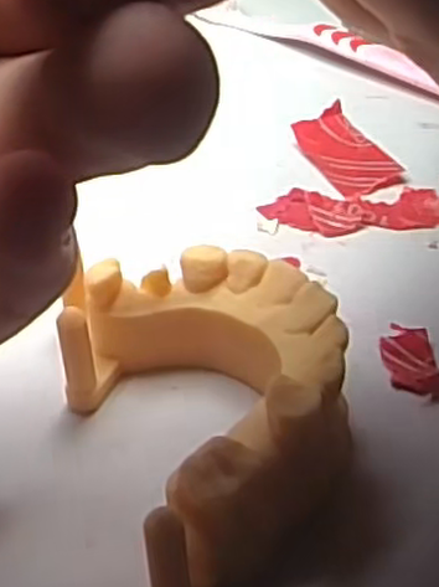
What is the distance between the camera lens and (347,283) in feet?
0.563

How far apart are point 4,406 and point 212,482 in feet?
0.177

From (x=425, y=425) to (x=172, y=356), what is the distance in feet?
0.148

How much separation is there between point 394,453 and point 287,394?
0.088ft

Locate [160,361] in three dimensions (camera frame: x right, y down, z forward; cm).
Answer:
(-1.0, 1.2, 15.2)

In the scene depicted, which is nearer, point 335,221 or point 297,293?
point 297,293

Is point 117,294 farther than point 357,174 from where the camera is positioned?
No

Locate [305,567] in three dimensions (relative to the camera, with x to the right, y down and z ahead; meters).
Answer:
(0.012, 0.037, 0.119)

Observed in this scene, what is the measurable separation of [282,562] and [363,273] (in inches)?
2.79

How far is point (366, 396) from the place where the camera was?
0.145 m

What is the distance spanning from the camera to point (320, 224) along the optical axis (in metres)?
0.186

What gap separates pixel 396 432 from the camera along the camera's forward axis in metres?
0.139

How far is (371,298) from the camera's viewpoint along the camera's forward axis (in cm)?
16.7

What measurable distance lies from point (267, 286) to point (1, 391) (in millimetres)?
50

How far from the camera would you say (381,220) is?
18.9cm

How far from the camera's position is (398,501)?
12.8 centimetres

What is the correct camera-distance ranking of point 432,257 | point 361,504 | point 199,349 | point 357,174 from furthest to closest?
point 357,174 > point 432,257 > point 199,349 > point 361,504

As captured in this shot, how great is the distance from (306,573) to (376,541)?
1.1 centimetres

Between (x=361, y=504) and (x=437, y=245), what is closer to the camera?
(x=361, y=504)

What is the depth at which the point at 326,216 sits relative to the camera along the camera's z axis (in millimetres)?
187

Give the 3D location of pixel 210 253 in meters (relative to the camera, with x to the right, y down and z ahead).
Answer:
(-0.002, -0.007, 0.146)

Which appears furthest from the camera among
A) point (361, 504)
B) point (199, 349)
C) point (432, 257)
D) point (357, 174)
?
point (357, 174)

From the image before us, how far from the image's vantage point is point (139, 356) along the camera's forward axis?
5.99 inches
